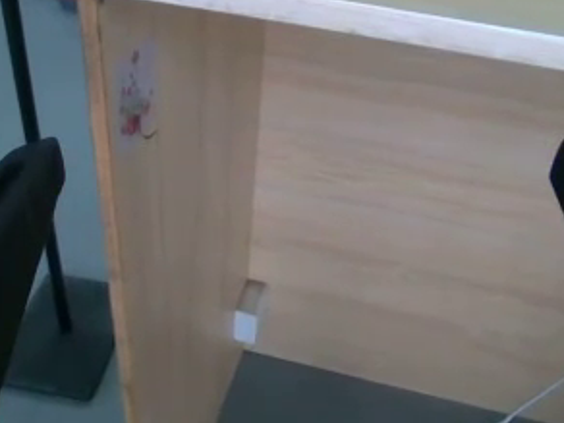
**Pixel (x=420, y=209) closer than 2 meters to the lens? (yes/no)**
Yes.

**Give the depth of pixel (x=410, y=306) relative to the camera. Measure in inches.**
Pixel (x=410, y=306) sits about 43.2 inches away.

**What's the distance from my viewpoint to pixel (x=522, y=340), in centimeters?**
Roughly 109.0 centimeters from the viewpoint.

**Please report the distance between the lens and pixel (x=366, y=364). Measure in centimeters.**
I'd say 121.8 centimeters.

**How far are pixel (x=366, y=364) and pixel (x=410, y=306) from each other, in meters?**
About 0.187 meters, straight-line.

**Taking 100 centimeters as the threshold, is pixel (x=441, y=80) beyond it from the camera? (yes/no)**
No.

